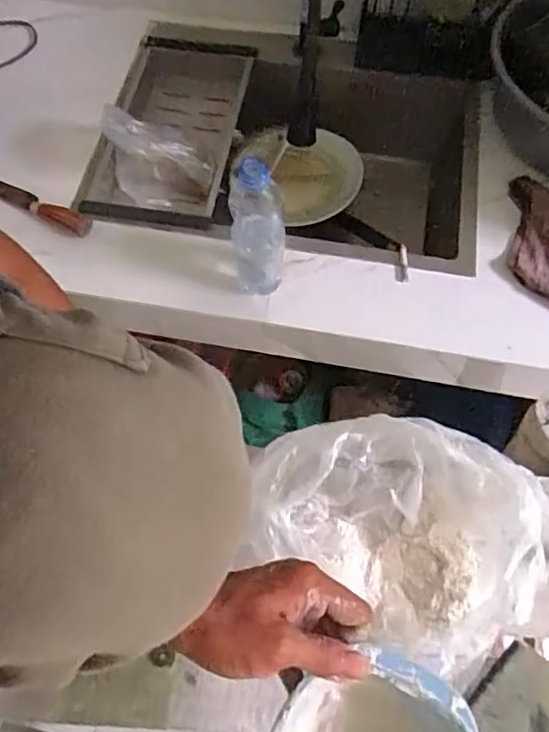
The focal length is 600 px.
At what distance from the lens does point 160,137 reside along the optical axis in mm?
838

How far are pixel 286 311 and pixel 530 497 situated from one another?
432 mm

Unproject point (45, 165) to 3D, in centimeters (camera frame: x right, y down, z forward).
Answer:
(-38.8, -34.4, 97.1)

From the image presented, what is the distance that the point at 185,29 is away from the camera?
3.594 ft

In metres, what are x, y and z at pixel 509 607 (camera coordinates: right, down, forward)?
(0.184, 0.184, 0.513)

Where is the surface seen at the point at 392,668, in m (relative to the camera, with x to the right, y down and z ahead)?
(0.074, 0.187, 0.418)

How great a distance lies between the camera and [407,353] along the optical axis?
0.835 meters

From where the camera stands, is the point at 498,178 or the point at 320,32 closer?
the point at 498,178

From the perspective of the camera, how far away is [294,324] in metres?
0.838

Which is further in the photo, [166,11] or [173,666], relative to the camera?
[166,11]

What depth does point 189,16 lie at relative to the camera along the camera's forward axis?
107.6cm

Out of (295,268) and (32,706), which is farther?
(295,268)

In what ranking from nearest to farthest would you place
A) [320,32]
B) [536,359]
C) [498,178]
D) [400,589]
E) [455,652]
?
[455,652]
[400,589]
[536,359]
[498,178]
[320,32]

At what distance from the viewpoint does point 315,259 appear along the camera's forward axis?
86.1cm

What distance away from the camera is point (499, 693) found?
1.740ft

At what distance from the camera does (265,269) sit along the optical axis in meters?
0.759

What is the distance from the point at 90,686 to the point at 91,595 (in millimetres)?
455

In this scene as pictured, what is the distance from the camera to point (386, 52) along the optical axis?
3.305 feet

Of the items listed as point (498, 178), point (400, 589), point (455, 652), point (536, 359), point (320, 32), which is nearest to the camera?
point (455, 652)

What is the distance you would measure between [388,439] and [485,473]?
0.080 m

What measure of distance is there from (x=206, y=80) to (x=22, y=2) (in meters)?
0.461

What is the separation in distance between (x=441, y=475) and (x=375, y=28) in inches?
31.48

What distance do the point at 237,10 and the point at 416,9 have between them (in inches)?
13.18
